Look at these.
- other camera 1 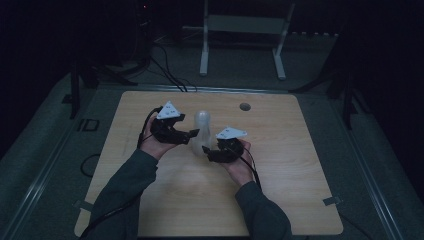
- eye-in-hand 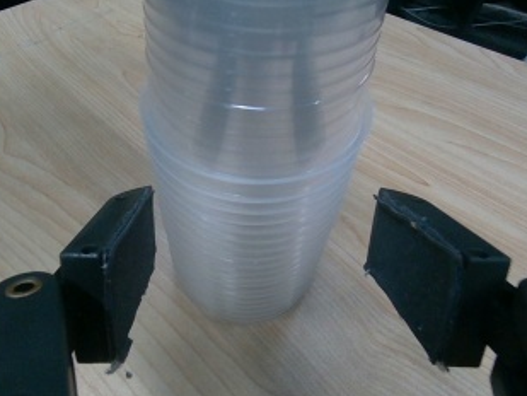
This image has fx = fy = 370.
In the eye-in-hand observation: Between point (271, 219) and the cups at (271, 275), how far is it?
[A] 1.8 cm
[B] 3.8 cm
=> [B]
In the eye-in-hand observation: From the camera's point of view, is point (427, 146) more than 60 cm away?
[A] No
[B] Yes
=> [A]
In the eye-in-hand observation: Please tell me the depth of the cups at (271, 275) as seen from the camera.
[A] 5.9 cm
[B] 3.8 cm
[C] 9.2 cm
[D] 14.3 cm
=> [D]
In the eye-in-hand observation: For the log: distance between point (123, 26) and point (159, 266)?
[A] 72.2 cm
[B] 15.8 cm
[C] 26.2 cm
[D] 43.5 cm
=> [C]
